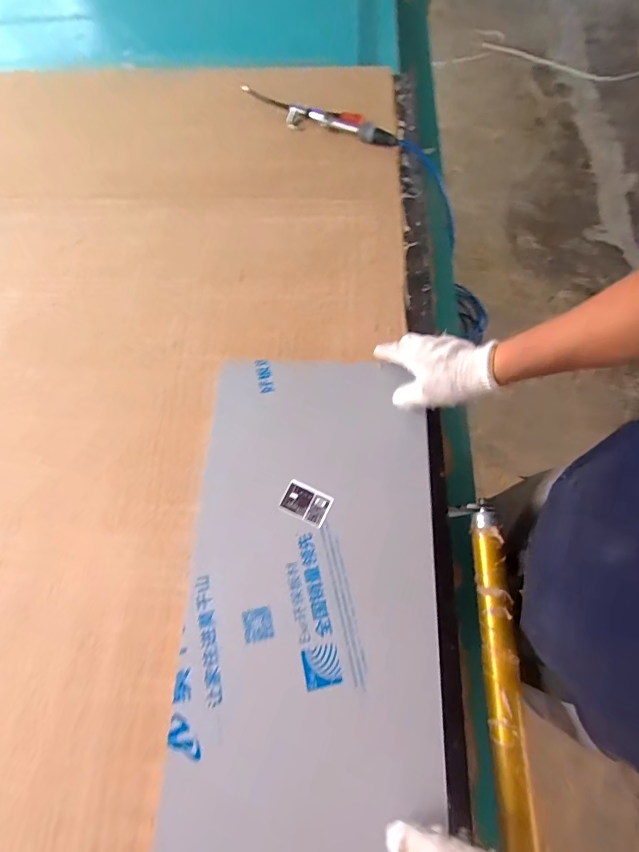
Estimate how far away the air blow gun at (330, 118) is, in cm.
73.6
